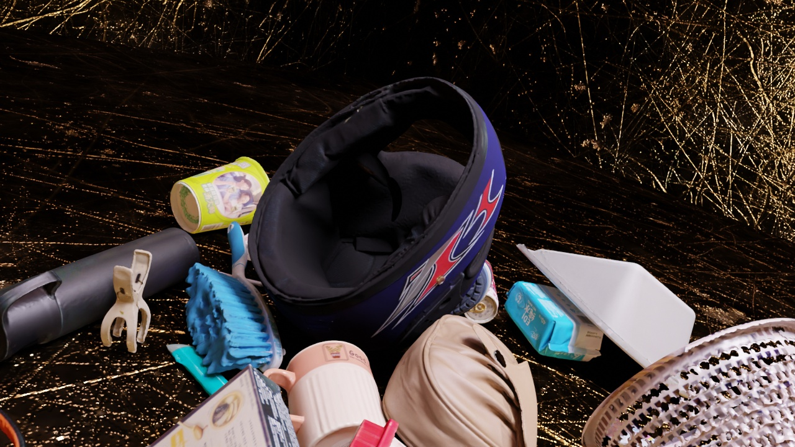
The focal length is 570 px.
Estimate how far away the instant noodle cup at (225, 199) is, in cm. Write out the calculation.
Opposite edges: (174, 216), (269, 179)
Physical size across the line of sight ≈ 15.7 cm
Size in the image = √((269 − 174)² + (216 − 179)²) = 102 px
Distance = focal length × physical size / size in the image = 570 × 15.7 / 102 = 87.7 cm
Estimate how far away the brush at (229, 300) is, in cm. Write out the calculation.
Opposite edges: (231, 222), (278, 367)
Physical size across the line of sight ≈ 18.3 cm
Size in the image = √((278 − 231)² + (367 − 222)²) = 152 px
Distance = focal length × physical size / size in the image = 570 × 18.3 / 152 = 68.6 cm
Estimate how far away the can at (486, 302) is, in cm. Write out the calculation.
Opposite edges: (488, 261), (466, 318)
Physical size across the line of sight ≈ 9.3 cm
Size in the image = √((488 − 466)² + (318 − 261)²) = 61 px
Distance = focal length × physical size / size in the image = 570 × 9.3 / 61 = 86.9 cm
